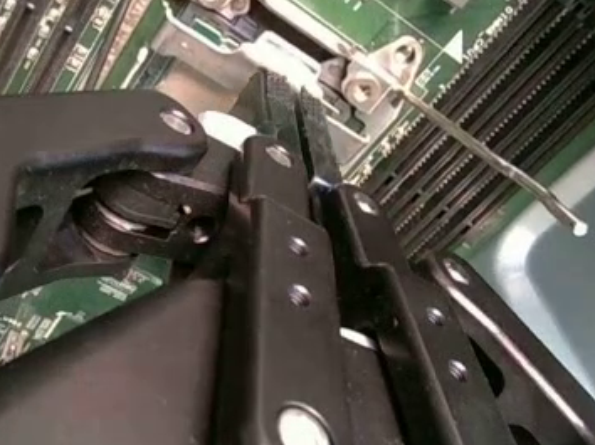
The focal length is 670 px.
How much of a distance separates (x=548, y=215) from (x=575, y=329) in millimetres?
40

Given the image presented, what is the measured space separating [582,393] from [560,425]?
1.1 centimetres

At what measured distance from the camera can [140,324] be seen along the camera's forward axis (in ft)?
0.255

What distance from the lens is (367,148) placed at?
19.4cm

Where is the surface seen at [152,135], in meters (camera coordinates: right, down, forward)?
(-0.024, -0.014, 0.106)

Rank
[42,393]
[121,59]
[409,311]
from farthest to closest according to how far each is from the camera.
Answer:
[121,59], [409,311], [42,393]

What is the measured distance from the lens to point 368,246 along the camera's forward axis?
119 mm

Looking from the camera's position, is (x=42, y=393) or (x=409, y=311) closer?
(x=42, y=393)

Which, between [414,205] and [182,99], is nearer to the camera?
[182,99]

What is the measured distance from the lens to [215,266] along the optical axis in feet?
0.357

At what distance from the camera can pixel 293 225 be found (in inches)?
4.08

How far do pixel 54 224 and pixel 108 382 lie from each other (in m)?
0.039

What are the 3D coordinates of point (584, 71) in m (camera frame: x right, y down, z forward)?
(0.075, -0.040, 0.184)

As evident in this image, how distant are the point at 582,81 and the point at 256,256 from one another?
13.2 centimetres

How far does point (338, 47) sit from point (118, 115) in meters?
0.082

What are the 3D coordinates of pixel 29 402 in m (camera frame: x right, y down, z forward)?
(-0.025, 0.017, 0.060)

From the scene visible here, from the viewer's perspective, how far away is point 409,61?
180mm

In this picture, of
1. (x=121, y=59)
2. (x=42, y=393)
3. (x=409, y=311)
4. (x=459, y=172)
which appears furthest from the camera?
(x=459, y=172)

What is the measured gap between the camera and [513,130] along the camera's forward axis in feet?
0.632

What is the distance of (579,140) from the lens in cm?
20.0

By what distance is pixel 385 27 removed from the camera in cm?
17.5

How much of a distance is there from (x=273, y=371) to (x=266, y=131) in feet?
0.262
